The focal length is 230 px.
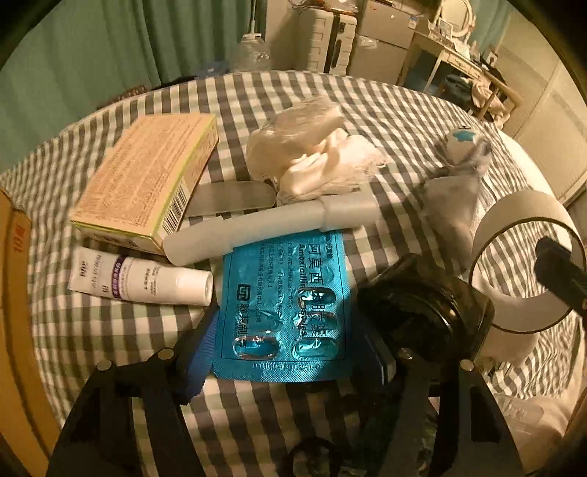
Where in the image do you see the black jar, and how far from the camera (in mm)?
(425,311), 82 mm

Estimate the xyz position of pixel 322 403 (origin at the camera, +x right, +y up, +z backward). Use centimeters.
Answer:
(2.0, -8.4, -10.2)

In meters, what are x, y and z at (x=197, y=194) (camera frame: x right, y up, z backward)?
(-0.060, 0.038, -0.143)

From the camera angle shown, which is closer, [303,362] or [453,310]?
[453,310]

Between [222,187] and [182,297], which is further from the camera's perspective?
[222,187]

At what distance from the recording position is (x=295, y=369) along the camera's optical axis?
9.9 centimetres

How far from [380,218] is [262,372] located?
0.402ft

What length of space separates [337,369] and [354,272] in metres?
0.058

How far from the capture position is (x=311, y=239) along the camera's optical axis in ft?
0.419

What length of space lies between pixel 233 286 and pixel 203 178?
8.4cm

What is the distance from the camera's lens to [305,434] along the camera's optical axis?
9.4 cm

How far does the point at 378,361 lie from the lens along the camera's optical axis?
70mm

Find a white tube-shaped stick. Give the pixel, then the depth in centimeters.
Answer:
[271, 222], 11.3 centimeters

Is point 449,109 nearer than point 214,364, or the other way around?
point 214,364

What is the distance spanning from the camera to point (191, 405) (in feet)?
0.315

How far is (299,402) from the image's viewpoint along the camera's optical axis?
0.102 metres

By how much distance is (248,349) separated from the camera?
0.102 metres

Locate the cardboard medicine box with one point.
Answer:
(147, 180)

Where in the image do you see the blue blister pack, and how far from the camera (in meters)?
(284, 294), 0.114 meters

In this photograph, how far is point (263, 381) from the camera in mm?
96
